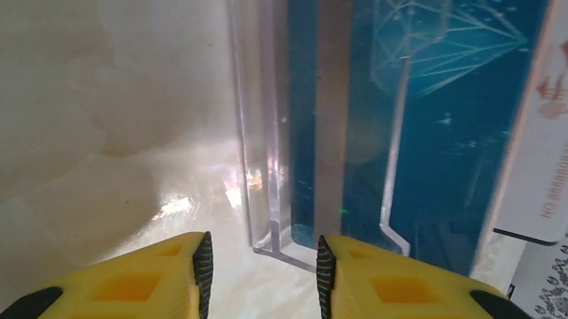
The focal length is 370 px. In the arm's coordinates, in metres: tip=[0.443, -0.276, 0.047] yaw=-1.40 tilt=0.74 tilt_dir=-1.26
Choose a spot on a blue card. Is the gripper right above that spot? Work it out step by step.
Blue card: pixel (456, 170)
Going straight down, the gripper lands at: (213, 211)
Gap right in the image: about 0.032 m
Gap up in the image: about 0.024 m
Image right, in the arm's axes = (cos(yaw), sin(yaw)) = (cos(-1.40), sin(-1.40)) = (0.170, -0.985)
Image up, in the arm's axes = (-sin(yaw), cos(yaw)) = (0.985, 0.170)
Move = gap right * image right + gap up * image up = 0.032 * (0.170, -0.985) + 0.024 * (0.985, 0.170) = (0.029, -0.027) m
Goal = tip + move = (0.443, -0.276) + (0.029, -0.027) = (0.472, -0.303) m
Distance to move = sqrt(0.029^2 + (-0.027)^2) = 0.040 m
Lined up (within 0.02 m)? 0.040 >= 0.02, so no
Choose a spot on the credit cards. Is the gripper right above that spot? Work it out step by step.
Credit cards: pixel (418, 105)
Going straight down, the gripper lands at: (213, 211)
Gap right in the image: about 0.027 m
Gap up in the image: about 0.039 m
Image right, in the arm's axes = (cos(yaw), sin(yaw)) = (cos(-1.40), sin(-1.40)) = (0.170, -0.985)
Image up, in the arm's axes = (-sin(yaw), cos(yaw)) = (0.985, 0.170)
Move = gap right * image right + gap up * image up = 0.027 * (0.170, -0.985) + 0.039 * (0.985, 0.170) = (0.043, -0.020) m
Goal = tip + move = (0.443, -0.276) + (0.043, -0.020) = (0.486, -0.296) m
Distance to move = sqrt(0.043^2 + (-0.020)^2) = 0.047 m
Lined up (within 0.02 m)? 0.047 >= 0.02, so no
